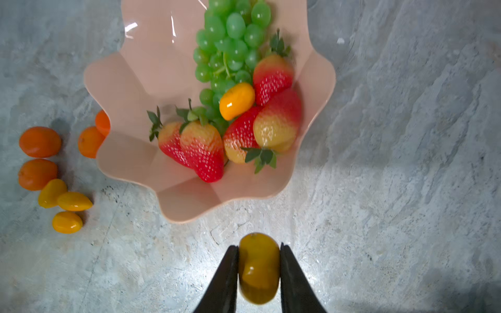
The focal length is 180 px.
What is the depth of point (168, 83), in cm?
22.8
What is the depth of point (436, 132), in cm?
19.1
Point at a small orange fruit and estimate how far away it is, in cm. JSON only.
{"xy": [91, 138], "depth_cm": 22.7}
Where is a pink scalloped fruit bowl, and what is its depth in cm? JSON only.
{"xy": [145, 77], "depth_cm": 21.7}
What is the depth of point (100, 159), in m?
0.176
